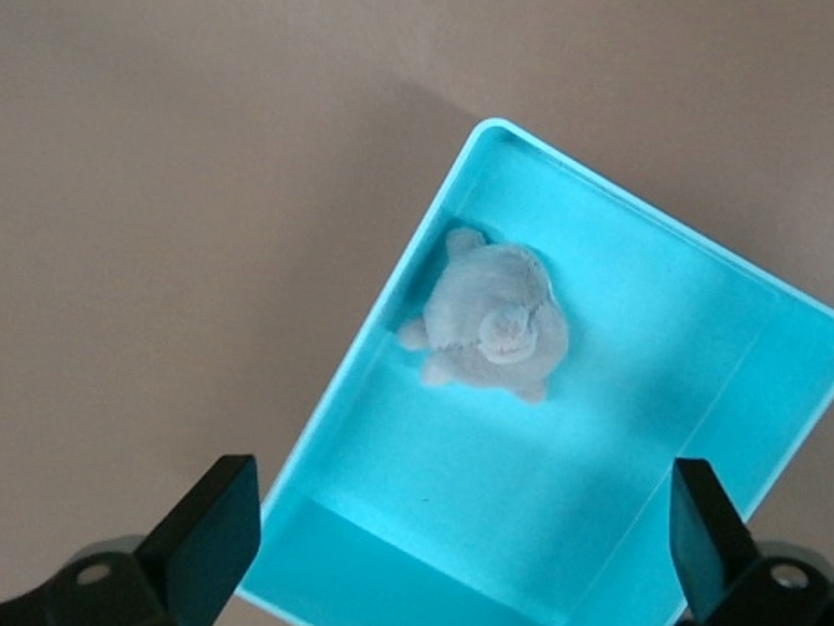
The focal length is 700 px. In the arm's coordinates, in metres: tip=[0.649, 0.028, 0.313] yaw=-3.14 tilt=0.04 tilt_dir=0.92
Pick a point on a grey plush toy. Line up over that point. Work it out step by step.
Grey plush toy: at (492, 330)
Where the gripper would land: (503, 287)
Offset right in the image: about -0.006 m
Offset up in the image: about -0.020 m
Image right, in the arm's axes = (cos(yaw), sin(yaw)) = (cos(-3.14), sin(-3.14)) = (-1.000, -0.002)
Image up, in the arm's axes = (-sin(yaw), cos(yaw)) = (0.002, -1.000)
Move = offset right * image right + offset up * image up = -0.006 * (-1.000, -0.002) + (-0.020) * (0.002, -1.000) = (0.006, 0.020) m
New position = tip + move = (0.649, 0.028) + (0.006, 0.020) = (0.655, 0.048) m
Length of the move = sqrt(0.006^2 + 0.020^2) = 0.021 m
Lined up already (within 0.02 m)? 0.021 >= 0.02, so no
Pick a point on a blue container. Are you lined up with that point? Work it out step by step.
Blue container: at (453, 523)
Where the gripper would land: (503, 287)
Offset right in the image: about -0.042 m
Offset up in the image: about -0.190 m
Image right, in the arm's axes = (cos(yaw), sin(yaw)) = (cos(-3.14), sin(-3.14)) = (-1.000, -0.002)
Image up, in the arm's axes = (-sin(yaw), cos(yaw)) = (0.002, -1.000)
Move = offset right * image right + offset up * image up = -0.042 * (-1.000, -0.002) + (-0.190) * (0.002, -1.000) = (0.042, 0.190) m
New position = tip + move = (0.649, 0.028) + (0.042, 0.190) = (0.691, 0.218) m
Length of the move = sqrt(0.042^2 + 0.190^2) = 0.195 m
Lined up (within 0.02 m)? 0.195 >= 0.02, so no
